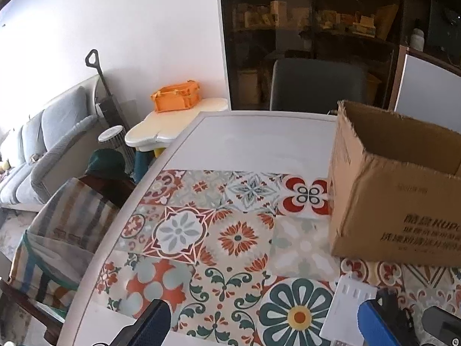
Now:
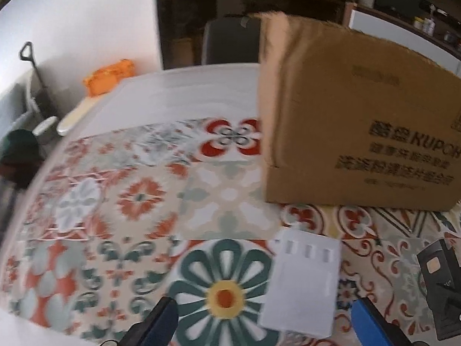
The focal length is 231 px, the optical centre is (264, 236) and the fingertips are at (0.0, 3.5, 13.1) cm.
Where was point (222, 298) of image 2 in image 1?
[298, 316]
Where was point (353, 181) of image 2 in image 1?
[391, 247]
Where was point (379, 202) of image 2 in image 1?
[409, 260]
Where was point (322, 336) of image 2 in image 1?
out of view
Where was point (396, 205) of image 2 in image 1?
[422, 262]
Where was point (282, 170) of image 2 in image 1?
[345, 238]
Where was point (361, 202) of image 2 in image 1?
[396, 260]
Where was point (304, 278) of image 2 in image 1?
[351, 310]
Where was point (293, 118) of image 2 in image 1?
[358, 213]
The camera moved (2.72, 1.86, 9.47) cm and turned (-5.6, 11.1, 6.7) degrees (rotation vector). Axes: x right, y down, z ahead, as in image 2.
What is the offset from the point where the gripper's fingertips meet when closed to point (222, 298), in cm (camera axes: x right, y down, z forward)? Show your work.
In image 1: (298, 316)
Lens distortion: too large to triangulate
Estimated depth ≈ 15.9 cm
Right of the camera = (x - centre x) * depth / focal length = (222 - 264) * 15.9 / 231 = -2.9 cm
Down from the camera = (y - centre y) * depth / focal length = (298 - 236) * 15.9 / 231 = 4.3 cm
From the fingertips = (right, down, depth) - fingertips = (-2.9, 4.3, 15.9) - (0.0, 3.5, 13.1) = (-2.9, 0.8, 2.8) cm
Between the fingers? no
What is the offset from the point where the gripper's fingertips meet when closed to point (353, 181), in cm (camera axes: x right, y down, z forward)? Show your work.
In image 1: (391, 247)
Lens distortion: too large to triangulate
Estimated depth ≈ 17.7 cm
Right of the camera ≈ 7.3 cm
Down from the camera ≈ -4.5 cm
From the fingertips = (right, down, depth) - fingertips = (7.3, -4.5, 17.7) - (0.0, 3.5, 13.1) = (7.3, -8.0, 4.6) cm
Between the fingers? no
